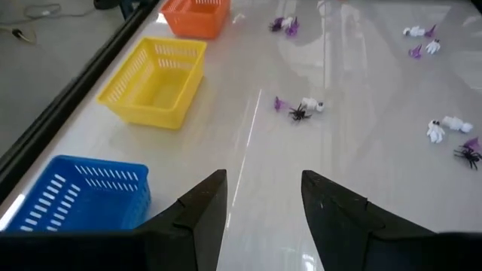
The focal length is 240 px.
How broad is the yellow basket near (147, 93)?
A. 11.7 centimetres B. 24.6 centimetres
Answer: A
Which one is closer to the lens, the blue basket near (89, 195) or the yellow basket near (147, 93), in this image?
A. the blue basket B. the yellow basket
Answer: A
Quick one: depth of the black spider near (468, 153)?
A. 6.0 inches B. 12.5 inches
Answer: B
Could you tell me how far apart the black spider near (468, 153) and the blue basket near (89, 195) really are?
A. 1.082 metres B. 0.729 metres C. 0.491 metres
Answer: C
